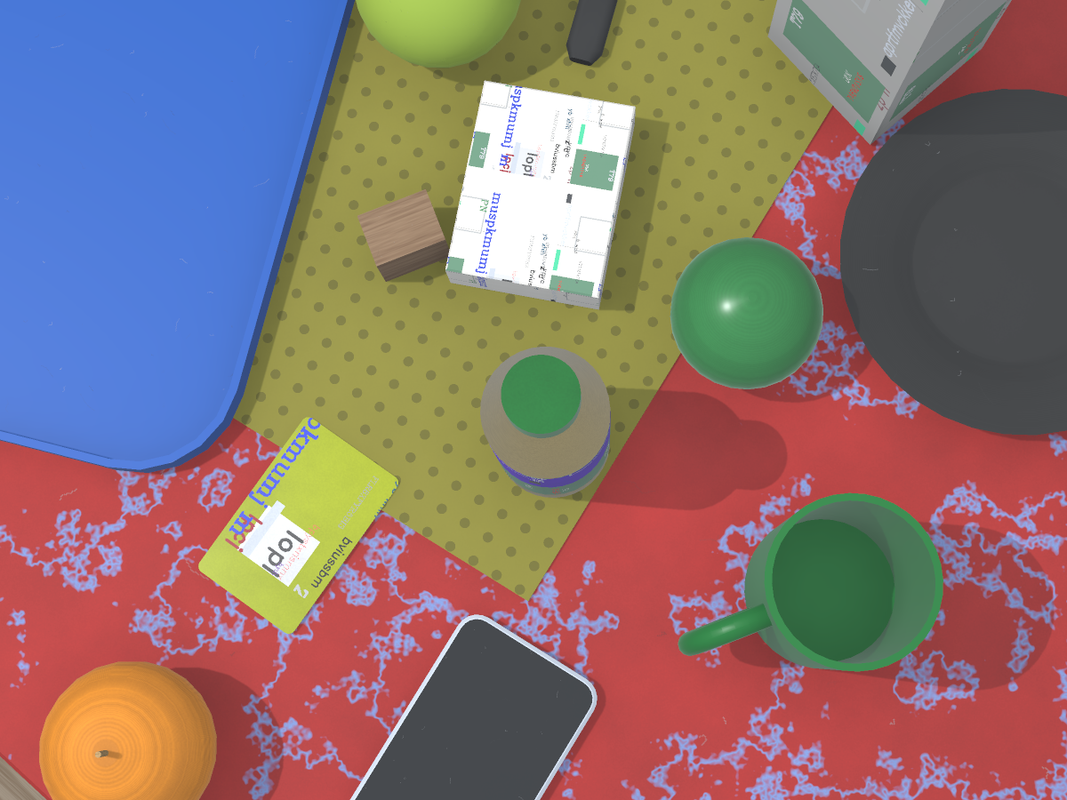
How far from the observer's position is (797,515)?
2.159 ft

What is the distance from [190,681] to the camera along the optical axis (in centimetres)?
75.6

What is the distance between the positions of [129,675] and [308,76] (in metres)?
0.290

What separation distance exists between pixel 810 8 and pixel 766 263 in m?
0.113

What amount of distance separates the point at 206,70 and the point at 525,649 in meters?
0.312

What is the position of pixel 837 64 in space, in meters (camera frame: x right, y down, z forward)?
(0.134, -0.148, 0.738)

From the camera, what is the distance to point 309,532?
2.497 ft

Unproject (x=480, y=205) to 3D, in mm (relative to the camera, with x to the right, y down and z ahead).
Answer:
(-24, -88, 753)

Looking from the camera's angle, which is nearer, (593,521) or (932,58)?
(932,58)

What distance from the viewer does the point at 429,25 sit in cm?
73.4

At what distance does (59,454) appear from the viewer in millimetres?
760

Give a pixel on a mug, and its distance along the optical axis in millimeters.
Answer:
(837,588), 745 millimeters

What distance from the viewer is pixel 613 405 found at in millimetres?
764

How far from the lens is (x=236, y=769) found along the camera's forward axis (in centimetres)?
74.9

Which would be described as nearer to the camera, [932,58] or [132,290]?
[932,58]

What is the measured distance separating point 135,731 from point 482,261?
251 millimetres

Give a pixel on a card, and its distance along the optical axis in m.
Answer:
[298, 524], 0.762 m

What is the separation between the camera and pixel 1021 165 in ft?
2.523
